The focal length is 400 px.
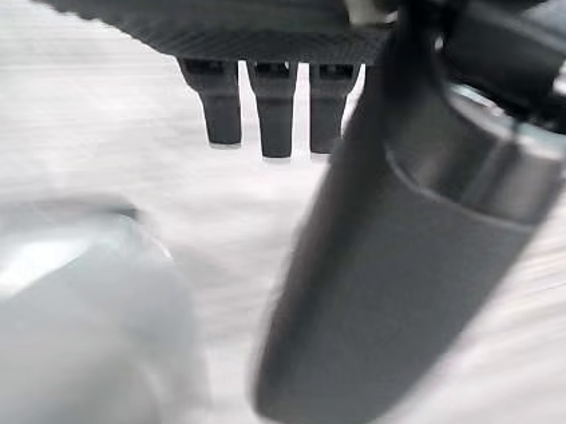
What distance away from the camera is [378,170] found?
5.5 cm

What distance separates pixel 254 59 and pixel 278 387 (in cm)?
6.4

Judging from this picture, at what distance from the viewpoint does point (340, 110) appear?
0.13 meters

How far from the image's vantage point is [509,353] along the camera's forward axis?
820 mm

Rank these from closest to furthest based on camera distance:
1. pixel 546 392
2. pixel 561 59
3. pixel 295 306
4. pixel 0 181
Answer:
1. pixel 561 59
2. pixel 295 306
3. pixel 0 181
4. pixel 546 392

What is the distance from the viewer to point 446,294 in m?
0.06

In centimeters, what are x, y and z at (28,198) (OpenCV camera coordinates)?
(-32.5, -1.8, 54.5)

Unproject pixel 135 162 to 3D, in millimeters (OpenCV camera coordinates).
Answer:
(-203, -69, 576)

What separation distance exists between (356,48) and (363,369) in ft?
0.18

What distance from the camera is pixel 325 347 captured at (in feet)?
0.23

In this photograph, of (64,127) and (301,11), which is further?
(64,127)

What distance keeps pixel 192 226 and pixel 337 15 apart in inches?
22.02

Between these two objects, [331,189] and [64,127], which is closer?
[331,189]

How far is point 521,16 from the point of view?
4.7 cm

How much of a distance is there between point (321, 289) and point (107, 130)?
0.57 m

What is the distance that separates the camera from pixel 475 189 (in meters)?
0.05

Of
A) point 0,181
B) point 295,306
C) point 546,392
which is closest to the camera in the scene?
point 295,306

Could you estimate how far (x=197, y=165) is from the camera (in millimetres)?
596

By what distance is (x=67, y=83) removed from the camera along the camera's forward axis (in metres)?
0.55

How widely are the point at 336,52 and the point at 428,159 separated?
0.101 feet

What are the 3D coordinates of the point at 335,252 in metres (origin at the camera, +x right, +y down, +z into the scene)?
(0.008, 0.006, 0.062)

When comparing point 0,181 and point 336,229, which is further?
point 0,181
